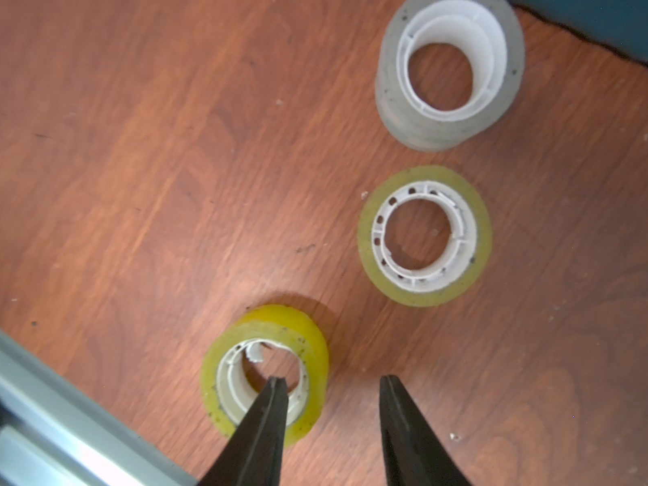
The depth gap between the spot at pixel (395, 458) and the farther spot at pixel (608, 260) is 2 cm.
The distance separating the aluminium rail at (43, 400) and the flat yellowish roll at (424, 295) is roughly 18 cm.
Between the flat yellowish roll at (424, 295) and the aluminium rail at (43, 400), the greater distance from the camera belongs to the aluminium rail.
